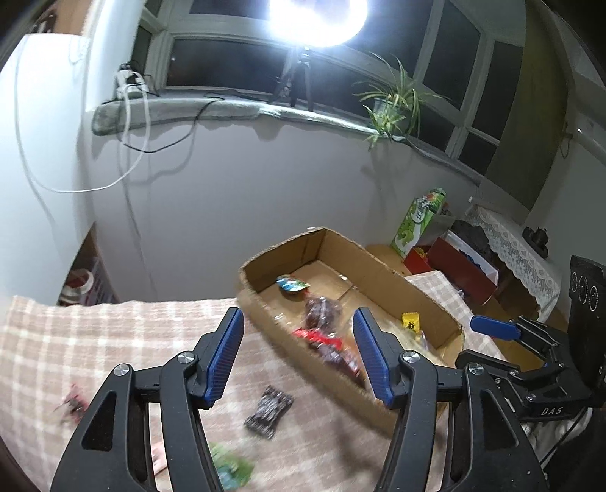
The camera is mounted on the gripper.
Q: For the surface at (449, 328) and the black sachet near (268, 410), how much farther from the camera is the first?
A: 7.7 cm
Q: How distant is the black sachet near (268, 410) from the surface at (449, 328)?
A: 24.5 cm
Q: Give the depth of the plaid woven cloth near (125, 329) relative to the camera.
A: 19.6 cm
Q: Distance of the surface at (392, 243) from the lens?
A: 95.1 cm
Q: Check whether the distance from the camera to the surface at (123, 106) exceeds 10 cm.
A: yes
Q: Checking: how far is the surface at (320, 175) from my camera right now?
A: 63.6 cm
Q: how far away is the surface at (192, 186) from the camera in this shot
A: 53.6 cm
Q: Is the surface at (293, 410) set back farther from the camera than the surface at (394, 97)?
A: no
